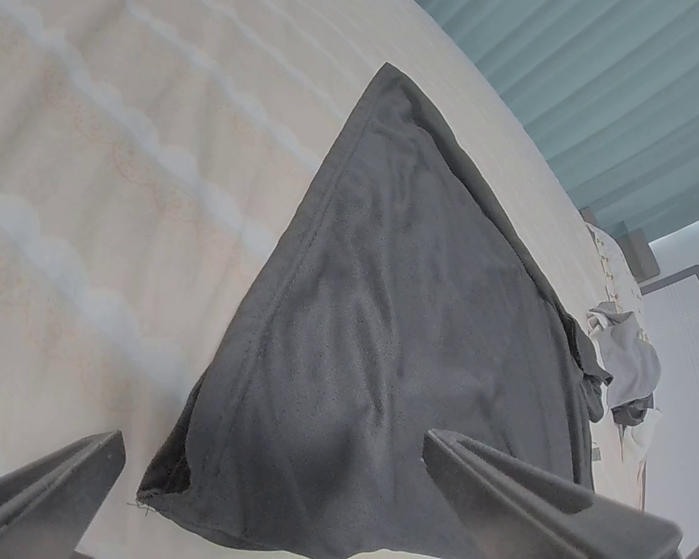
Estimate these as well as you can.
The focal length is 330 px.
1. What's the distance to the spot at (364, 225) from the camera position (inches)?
8.2
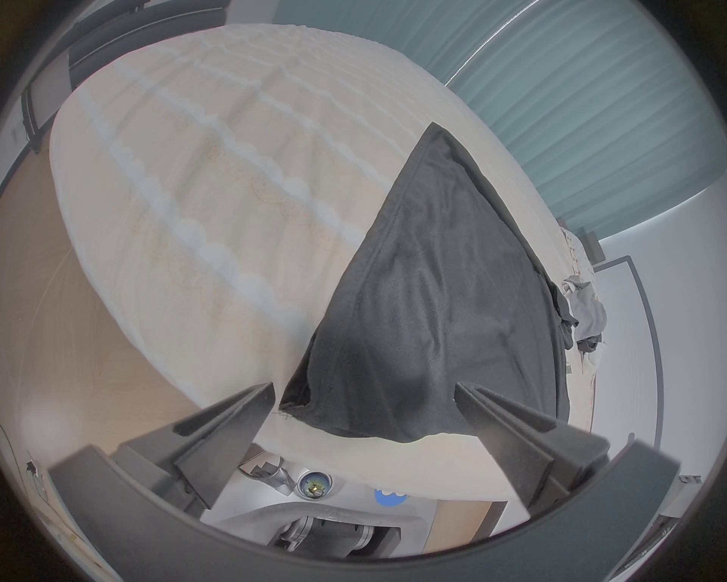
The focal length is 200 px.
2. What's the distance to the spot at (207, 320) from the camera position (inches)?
3.5
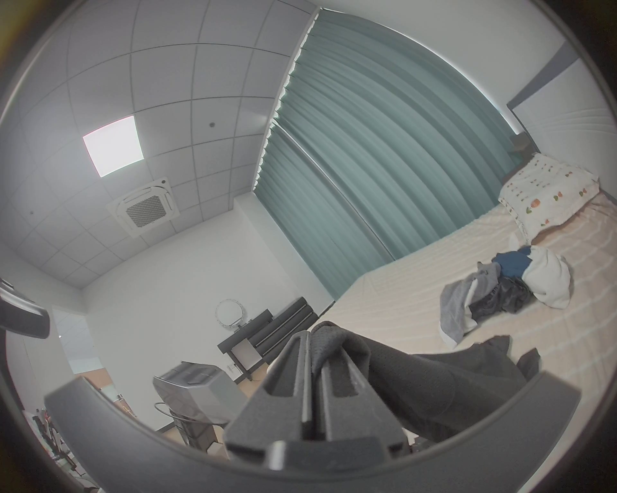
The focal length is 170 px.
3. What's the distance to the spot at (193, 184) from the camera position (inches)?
86.6
